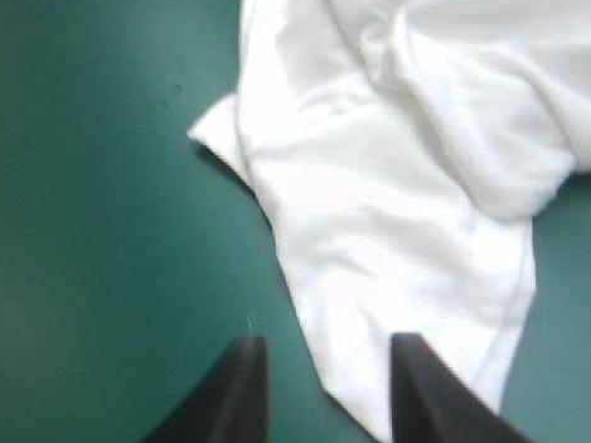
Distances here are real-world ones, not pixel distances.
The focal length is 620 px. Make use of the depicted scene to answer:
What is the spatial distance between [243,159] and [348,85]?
0.067 meters

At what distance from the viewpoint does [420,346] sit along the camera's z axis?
10.9cm

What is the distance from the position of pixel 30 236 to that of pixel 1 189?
0.034 metres

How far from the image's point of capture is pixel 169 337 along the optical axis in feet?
0.870

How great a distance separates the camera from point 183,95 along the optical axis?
1.082 ft

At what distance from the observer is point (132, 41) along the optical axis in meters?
0.355

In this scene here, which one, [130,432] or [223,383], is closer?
[223,383]

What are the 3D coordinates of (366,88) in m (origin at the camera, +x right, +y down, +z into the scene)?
(0.036, -0.067, 0.315)

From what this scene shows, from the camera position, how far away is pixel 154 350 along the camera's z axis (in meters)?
0.264

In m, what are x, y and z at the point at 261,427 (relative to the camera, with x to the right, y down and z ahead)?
(-0.006, 0.036, 0.111)

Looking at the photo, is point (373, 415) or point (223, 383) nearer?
point (223, 383)

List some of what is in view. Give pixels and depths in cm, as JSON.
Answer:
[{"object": "shirt", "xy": [403, 285], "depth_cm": 25.8}]

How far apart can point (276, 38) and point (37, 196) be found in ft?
0.482

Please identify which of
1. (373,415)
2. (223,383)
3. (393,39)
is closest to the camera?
(223,383)

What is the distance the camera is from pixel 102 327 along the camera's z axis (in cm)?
27.2

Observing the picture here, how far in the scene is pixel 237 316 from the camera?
0.265 m

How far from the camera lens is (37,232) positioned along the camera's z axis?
0.300 meters

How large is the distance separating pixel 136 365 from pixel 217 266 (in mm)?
52
